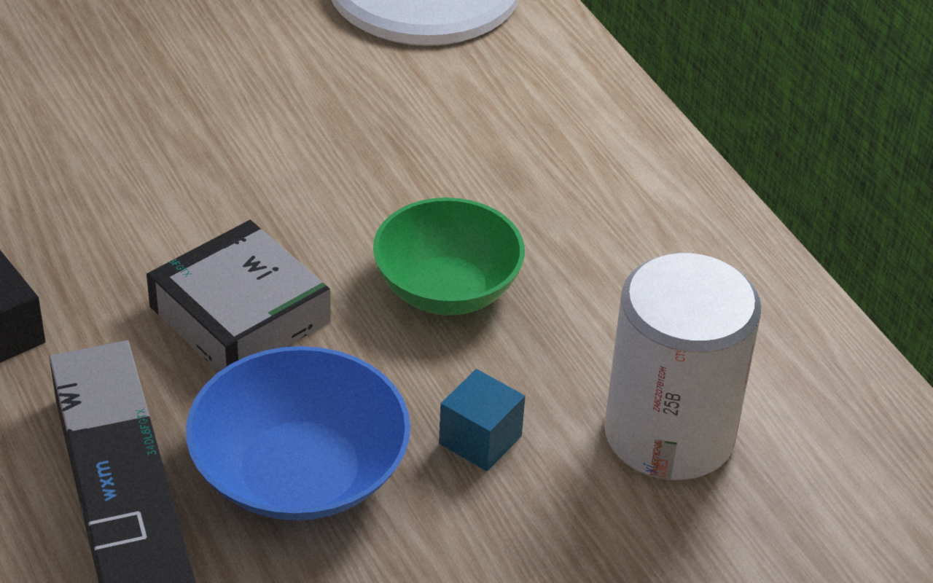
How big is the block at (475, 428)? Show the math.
Physical size: about 4.7 cm
Endpoints: (460, 456), (502, 383)
Size in pixels = sqrt((502 - 460)^2 + (456 - 383)^2) = 84 px
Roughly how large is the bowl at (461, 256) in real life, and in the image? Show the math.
Physical size: about 8.9 cm
Endpoints: (374, 256), (524, 256)
Size in pixels = 524 - 374 = 150 px
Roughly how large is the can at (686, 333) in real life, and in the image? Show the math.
Physical size: about 12.6 cm
Endpoints: (668, 480), (697, 254)
Size in pixels = sqrt((697 - 668)^2 + (480 - 254)^2) = 228 px
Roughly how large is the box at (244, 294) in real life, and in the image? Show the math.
Physical size: about 8.4 cm
Endpoints: (175, 331), (303, 264)
Size in pixels = sqrt((303 - 175)^2 + (331 - 264)^2) = 144 px
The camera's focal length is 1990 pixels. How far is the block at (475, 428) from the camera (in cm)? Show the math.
Distance = focal length * physical size / size in pixels = 1990 * 4.7 / 84 = 111.3 cm
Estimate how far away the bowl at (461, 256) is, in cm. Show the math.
Distance = focal length * physical size / size in pixels = 1990 * 8.9 / 150 = 118.1 cm
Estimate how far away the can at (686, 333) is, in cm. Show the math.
Distance = focal length * physical size / size in pixels = 1990 * 12.6 / 228 = 110.0 cm
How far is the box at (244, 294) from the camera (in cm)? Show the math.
Distance = focal length * physical size / size in pixels = 1990 * 8.4 / 144 = 116.1 cm
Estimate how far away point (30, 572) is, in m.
1.038
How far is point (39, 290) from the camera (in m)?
1.189
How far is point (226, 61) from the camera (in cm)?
135.5
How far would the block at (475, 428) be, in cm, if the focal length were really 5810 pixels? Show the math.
Distance = focal length * physical size / size in pixels = 5810 * 4.7 / 84 = 325.1 cm
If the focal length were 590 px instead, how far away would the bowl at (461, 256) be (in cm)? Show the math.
Distance = focal length * physical size / size in pixels = 590 * 8.9 / 150 = 35.0 cm
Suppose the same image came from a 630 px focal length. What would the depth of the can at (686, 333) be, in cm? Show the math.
Distance = focal length * physical size / size in pixels = 630 * 12.6 / 228 = 34.8 cm
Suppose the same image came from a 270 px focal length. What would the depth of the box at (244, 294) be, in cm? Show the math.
Distance = focal length * physical size / size in pixels = 270 * 8.4 / 144 = 15.8 cm
